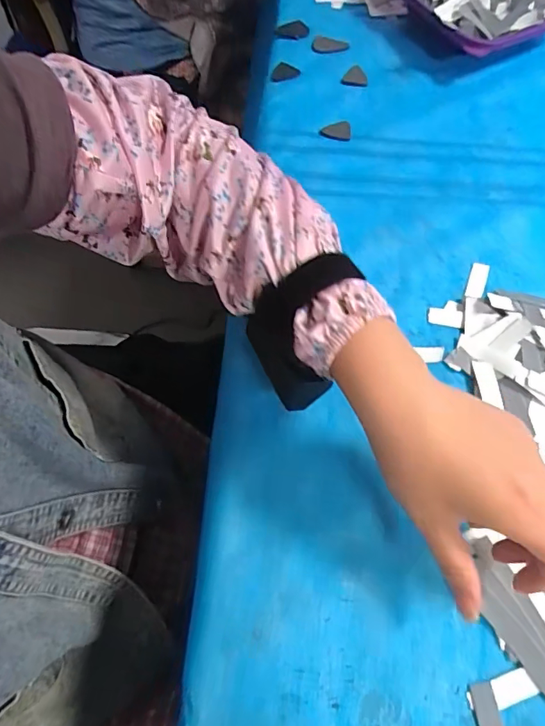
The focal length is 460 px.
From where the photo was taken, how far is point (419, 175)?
423mm

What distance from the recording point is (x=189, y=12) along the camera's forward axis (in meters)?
0.600

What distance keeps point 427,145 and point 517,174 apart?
8.4cm

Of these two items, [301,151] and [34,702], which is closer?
[34,702]

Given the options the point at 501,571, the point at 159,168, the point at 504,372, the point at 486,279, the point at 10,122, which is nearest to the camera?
the point at 10,122

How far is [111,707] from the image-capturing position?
1.200ft

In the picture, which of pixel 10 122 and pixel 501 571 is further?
pixel 501 571

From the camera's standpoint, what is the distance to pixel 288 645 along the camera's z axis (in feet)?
0.873

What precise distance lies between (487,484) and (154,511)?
0.283 metres

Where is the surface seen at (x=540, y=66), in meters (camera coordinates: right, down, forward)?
(0.264, -0.292, 0.456)

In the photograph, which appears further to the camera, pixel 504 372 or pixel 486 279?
pixel 486 279

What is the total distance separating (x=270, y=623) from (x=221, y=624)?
2.9 centimetres

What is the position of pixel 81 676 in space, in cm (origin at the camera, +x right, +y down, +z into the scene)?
(-15.0, 24.6, 36.2)

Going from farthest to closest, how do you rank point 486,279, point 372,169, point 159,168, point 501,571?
point 372,169 → point 486,279 → point 501,571 → point 159,168

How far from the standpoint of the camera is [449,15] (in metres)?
0.431

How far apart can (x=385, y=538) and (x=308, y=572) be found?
52mm

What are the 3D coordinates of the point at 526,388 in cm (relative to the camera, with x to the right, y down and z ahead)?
(17.9, 1.8, 32.7)

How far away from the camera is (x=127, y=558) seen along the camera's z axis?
407 mm

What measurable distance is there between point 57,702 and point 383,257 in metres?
0.430

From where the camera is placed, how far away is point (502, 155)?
432mm

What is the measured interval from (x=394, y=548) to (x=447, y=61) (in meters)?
0.460

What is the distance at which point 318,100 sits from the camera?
0.444 metres

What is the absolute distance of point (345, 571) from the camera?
28.1cm
